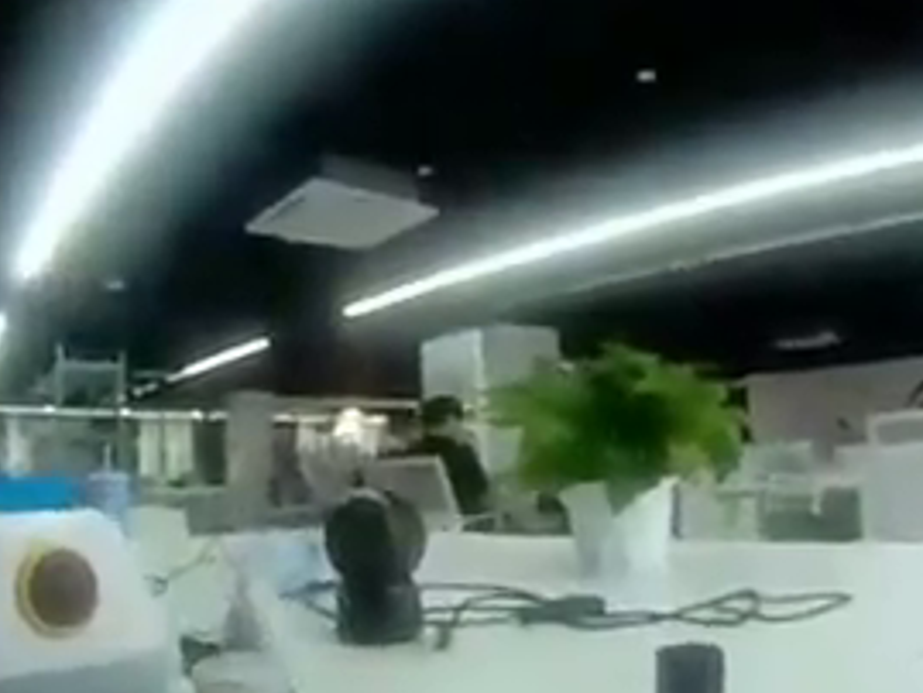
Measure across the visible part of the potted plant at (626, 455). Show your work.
True size ≈ 26.5 cm
Edges: (550, 491), (733, 405)
Size in the image = √((733 − 550)² + (491 − 405)²) = 202 px
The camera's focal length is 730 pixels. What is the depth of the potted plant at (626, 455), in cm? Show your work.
Distance from the camera = focal length × true size / size in the image = 730 × 26.5 / 202 = 95.8 cm
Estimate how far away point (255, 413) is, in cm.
524.2
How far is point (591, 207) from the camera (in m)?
4.34
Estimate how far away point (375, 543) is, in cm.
61.8
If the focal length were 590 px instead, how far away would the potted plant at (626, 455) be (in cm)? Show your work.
Distance from the camera = focal length × true size / size in the image = 590 × 26.5 / 202 = 77.4 cm
